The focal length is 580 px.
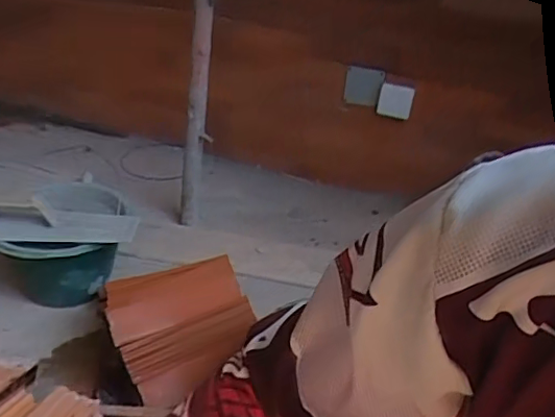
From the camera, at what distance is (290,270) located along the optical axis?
1.387m

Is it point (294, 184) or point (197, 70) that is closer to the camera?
point (197, 70)

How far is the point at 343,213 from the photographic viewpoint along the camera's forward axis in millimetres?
1585

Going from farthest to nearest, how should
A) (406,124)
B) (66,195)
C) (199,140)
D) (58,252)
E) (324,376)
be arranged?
(406,124)
(199,140)
(66,195)
(58,252)
(324,376)

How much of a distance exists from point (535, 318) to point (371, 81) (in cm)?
134.9

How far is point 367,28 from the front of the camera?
139.7cm

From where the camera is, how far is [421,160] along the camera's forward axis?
1541 mm

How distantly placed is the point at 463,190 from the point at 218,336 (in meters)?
0.749

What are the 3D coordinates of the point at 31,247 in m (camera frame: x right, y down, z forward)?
(-0.448, 0.071, 1.057)

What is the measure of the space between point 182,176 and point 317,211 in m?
0.422

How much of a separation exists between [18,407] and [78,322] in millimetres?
371

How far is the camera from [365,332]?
0.337 metres

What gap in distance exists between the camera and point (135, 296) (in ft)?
3.237

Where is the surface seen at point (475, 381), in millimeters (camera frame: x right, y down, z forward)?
(97, 85, 284)

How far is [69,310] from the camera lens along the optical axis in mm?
1148

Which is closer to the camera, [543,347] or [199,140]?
[543,347]

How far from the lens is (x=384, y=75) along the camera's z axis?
1508mm

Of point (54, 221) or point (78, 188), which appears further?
point (78, 188)

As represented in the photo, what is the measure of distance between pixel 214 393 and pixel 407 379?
0.524 feet

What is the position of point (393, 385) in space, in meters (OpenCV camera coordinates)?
(0.070, 0.106, 0.347)

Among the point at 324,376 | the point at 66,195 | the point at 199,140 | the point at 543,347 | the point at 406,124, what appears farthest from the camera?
the point at 406,124

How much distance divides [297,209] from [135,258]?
46.7cm

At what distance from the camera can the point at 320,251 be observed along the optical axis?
1.439 metres
